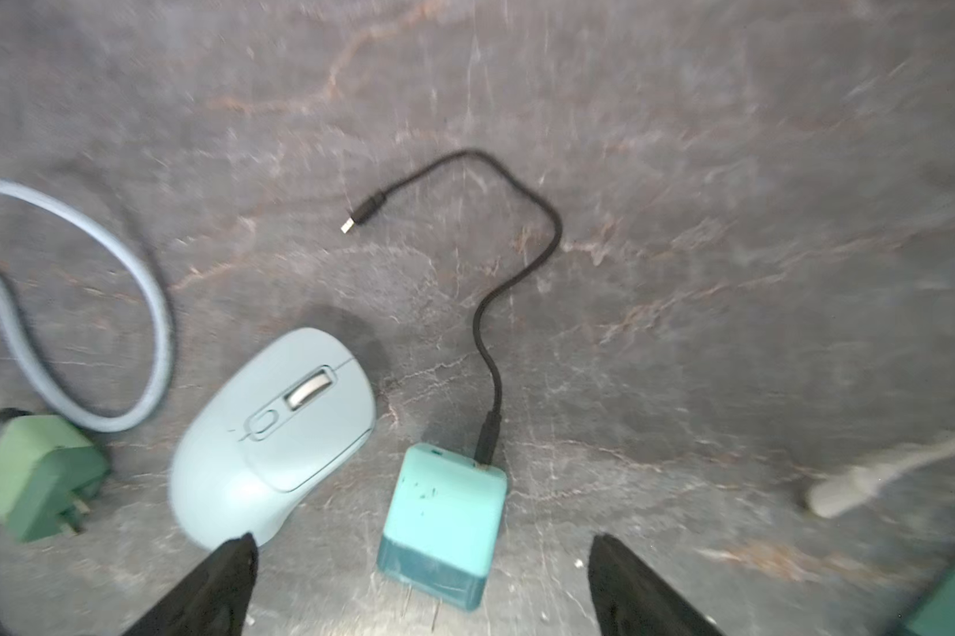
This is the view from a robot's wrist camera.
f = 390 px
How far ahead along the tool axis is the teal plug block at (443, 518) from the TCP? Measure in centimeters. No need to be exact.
4
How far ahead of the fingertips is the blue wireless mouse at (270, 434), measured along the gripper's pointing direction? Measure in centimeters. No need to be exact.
6
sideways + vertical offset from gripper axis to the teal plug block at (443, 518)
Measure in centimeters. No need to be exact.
right: 1 and down: 3
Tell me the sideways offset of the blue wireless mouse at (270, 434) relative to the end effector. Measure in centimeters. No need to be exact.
left: 6
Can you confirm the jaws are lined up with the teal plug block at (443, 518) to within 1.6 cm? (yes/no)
no
